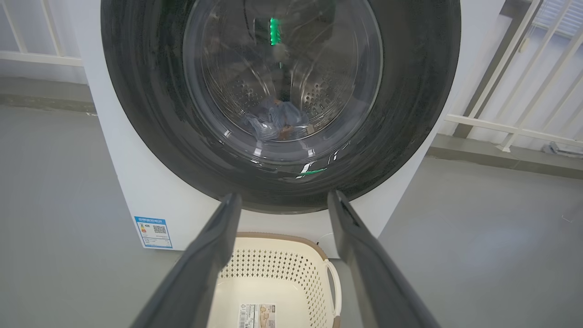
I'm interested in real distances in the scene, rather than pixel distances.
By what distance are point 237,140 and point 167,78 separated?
0.147 m

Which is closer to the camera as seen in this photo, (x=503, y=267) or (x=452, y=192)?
(x=503, y=267)

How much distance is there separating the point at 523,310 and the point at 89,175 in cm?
134.1

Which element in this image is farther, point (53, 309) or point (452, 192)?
point (452, 192)

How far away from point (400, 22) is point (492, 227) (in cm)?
94.3

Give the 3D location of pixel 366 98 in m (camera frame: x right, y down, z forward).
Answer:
(0.123, -0.097, 0.352)

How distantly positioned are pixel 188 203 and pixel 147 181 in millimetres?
89

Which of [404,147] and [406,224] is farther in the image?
[406,224]

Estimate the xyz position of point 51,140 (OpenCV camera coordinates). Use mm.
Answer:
(-936, -73, 819)

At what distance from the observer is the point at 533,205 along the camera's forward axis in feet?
3.239

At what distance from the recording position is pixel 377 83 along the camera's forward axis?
1.093ft

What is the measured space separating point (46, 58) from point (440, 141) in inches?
82.36

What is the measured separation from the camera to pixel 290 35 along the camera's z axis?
1.081 feet

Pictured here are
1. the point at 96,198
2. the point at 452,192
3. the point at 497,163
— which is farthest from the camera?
the point at 497,163

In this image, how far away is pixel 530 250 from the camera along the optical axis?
2.407 feet

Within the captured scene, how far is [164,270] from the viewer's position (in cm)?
50.7

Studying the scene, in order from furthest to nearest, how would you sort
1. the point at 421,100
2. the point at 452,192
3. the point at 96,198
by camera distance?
the point at 452,192 > the point at 96,198 > the point at 421,100

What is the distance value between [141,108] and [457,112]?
1.562 m

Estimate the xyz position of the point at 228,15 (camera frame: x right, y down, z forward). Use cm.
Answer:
(-8.9, -20.7, 31.3)

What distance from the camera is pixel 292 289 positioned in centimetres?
51.9

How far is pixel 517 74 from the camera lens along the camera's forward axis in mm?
1155

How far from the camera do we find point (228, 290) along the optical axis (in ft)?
1.625

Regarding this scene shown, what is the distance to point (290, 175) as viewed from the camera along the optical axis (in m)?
0.402
